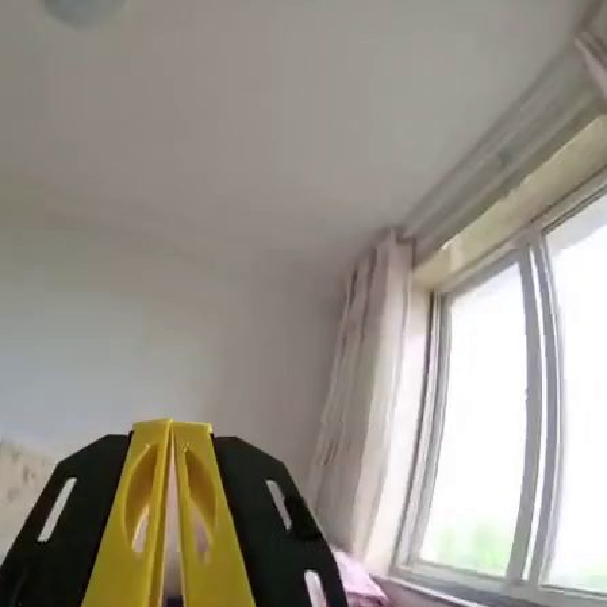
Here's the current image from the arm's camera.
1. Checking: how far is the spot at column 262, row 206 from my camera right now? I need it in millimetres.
2923 millimetres
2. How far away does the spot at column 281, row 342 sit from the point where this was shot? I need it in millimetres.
3342 millimetres
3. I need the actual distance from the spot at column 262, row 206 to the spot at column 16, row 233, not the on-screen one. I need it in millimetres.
2152 millimetres
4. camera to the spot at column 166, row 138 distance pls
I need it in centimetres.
246.4 centimetres
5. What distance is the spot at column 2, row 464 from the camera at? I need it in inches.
76.7 inches
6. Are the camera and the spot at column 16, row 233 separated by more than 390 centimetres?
no
